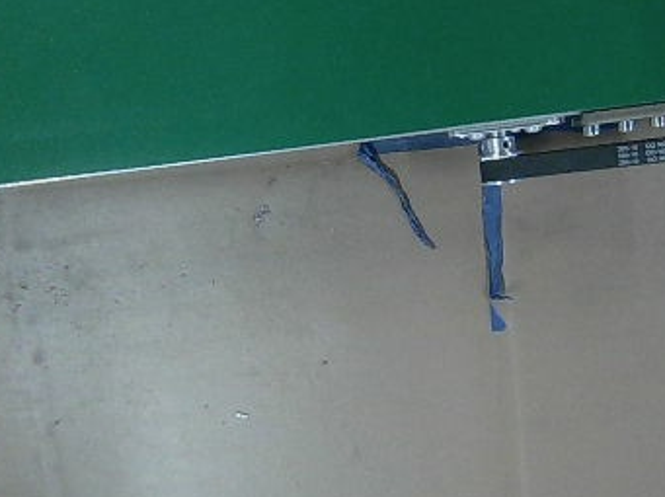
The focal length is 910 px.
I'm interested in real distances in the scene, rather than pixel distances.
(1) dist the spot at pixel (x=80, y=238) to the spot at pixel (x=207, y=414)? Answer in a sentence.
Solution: The straight-line distance between the spot at pixel (x=80, y=238) and the spot at pixel (x=207, y=414) is 4.5 inches.
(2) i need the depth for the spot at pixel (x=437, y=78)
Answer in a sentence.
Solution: From the lens, the spot at pixel (x=437, y=78) is about 15.2 inches away.
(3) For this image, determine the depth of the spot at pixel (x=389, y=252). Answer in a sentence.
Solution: The z-distance from the camera to the spot at pixel (x=389, y=252) is 18.4 inches.
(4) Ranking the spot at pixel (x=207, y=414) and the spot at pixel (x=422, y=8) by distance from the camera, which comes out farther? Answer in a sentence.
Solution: Comparing the spot at pixel (x=422, y=8) and the spot at pixel (x=207, y=414), the more distant object is the spot at pixel (x=207, y=414).
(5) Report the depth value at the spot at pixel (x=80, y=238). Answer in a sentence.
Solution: The picture puts the spot at pixel (x=80, y=238) at a depth of 18.9 inches.
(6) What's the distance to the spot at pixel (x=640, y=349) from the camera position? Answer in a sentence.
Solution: The depth of the spot at pixel (x=640, y=349) is 18.2 inches.
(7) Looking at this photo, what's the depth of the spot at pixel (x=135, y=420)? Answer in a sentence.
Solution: The camera is separated from the spot at pixel (x=135, y=420) by 19.2 inches.
